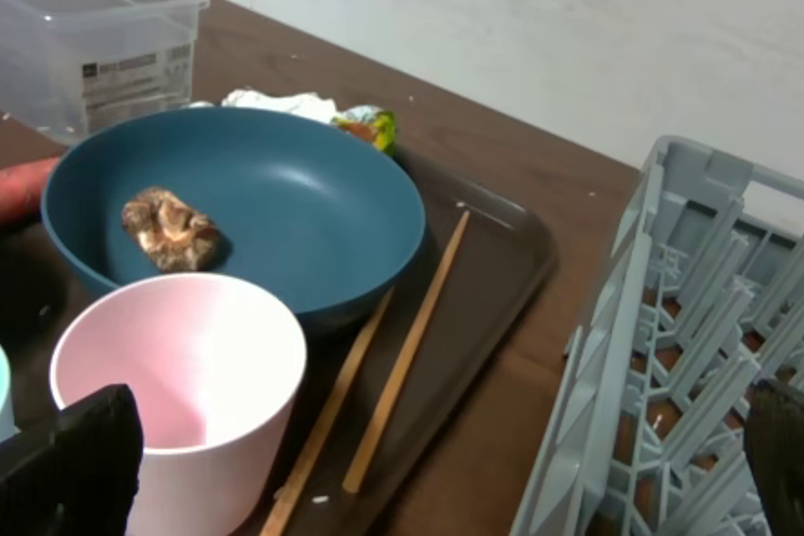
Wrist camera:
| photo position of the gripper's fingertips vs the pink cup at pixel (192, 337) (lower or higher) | lower |
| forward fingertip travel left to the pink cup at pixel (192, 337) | 12 cm |
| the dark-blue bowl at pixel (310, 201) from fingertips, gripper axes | left by 10 cm, down by 9 cm, forward by 30 cm |
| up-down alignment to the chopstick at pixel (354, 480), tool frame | down by 14 cm |
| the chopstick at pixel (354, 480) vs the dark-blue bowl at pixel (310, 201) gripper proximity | the chopstick |
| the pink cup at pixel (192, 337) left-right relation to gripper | left |
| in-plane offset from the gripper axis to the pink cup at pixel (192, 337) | left by 10 cm, down by 7 cm |
